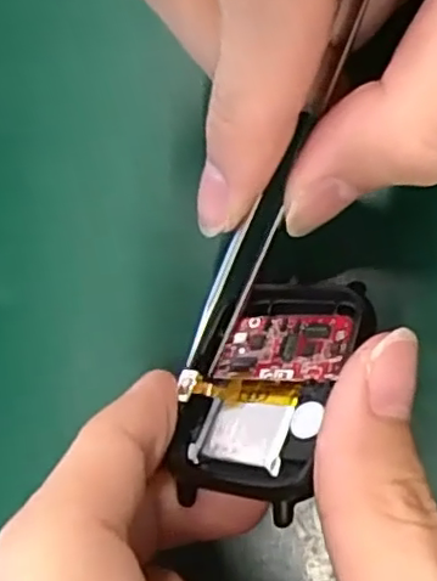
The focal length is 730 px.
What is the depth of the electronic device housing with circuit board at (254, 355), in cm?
14.3
